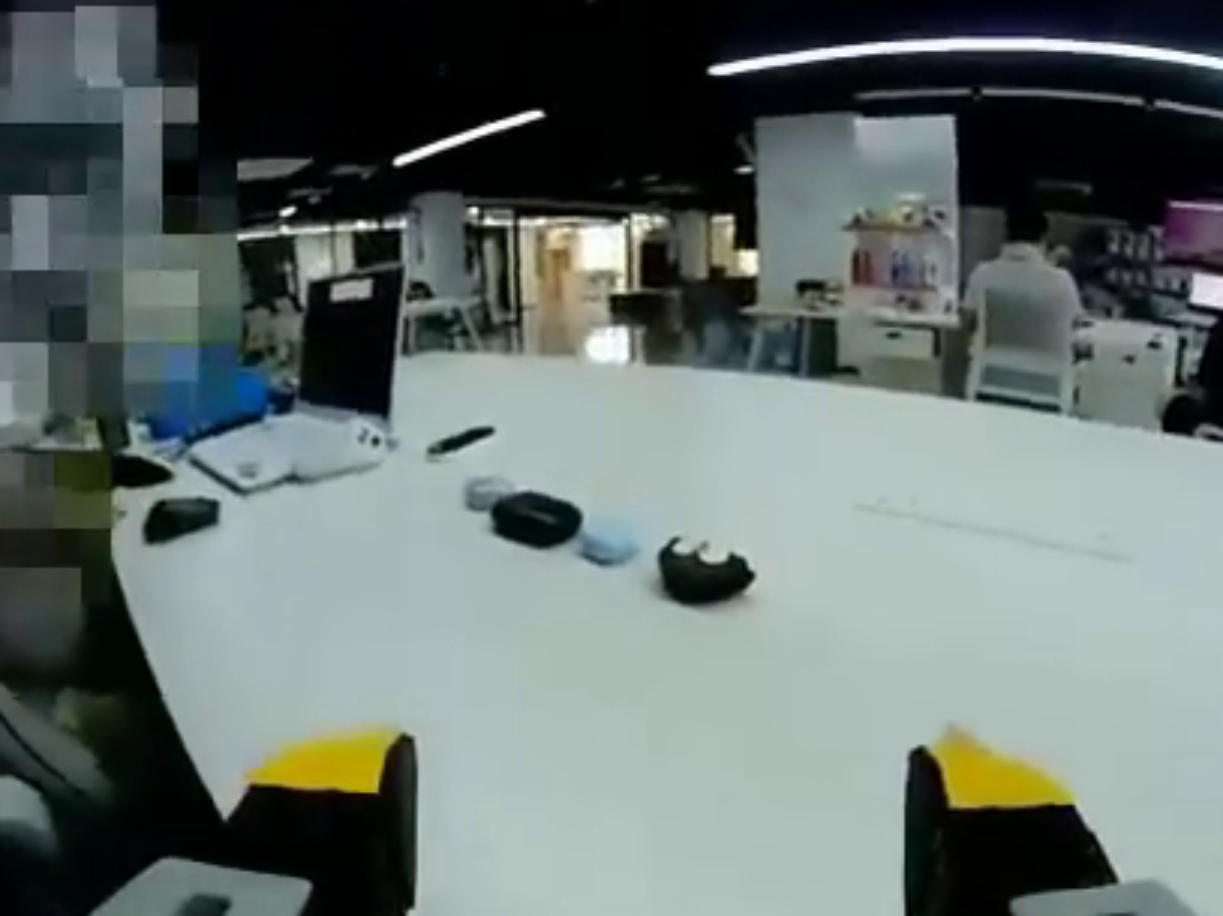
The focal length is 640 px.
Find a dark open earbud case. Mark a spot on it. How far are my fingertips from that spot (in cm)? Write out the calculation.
Where the fingertips would meet: pixel (723, 705), depth ≈ 12.8 cm
Dark open earbud case: pixel (704, 569), depth ≈ 43.8 cm
Forward = object depth - fingertip depth = 43.8 - 12.8 = 31.0 cm
Right of the fingertips ≈ 1.2 cm
Down from the fingertips ≈ 3.0 cm
Straight-line distance = √(forward² + right² + down²) = √(31.0² + 1.2² + 3.0²) = 31.2 cm
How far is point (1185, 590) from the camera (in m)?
0.388
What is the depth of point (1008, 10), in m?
2.523
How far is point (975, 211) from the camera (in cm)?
469.7
